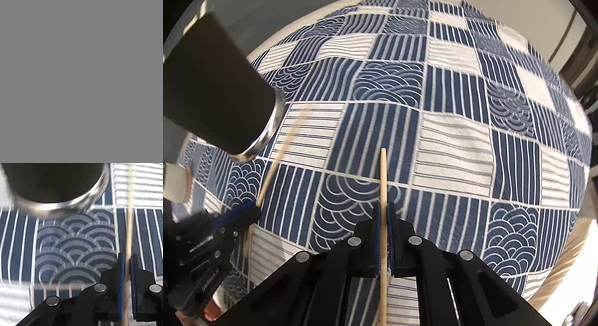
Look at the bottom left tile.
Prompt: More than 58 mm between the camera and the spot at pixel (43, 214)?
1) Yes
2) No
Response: 1) Yes

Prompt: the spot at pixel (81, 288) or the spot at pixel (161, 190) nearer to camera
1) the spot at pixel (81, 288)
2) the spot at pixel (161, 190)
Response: 1) the spot at pixel (81, 288)

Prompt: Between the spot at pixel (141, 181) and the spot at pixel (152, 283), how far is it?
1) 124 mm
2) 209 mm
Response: 1) 124 mm

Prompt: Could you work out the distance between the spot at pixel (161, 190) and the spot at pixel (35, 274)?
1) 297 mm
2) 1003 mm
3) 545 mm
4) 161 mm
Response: 4) 161 mm

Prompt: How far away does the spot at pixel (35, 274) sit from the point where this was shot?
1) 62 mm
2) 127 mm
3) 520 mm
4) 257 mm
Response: 2) 127 mm

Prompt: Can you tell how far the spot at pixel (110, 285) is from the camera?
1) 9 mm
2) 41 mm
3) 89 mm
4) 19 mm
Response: 3) 89 mm

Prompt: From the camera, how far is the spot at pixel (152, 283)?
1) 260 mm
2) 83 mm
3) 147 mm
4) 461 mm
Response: 2) 83 mm

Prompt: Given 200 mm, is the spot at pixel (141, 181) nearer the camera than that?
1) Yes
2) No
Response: 1) Yes

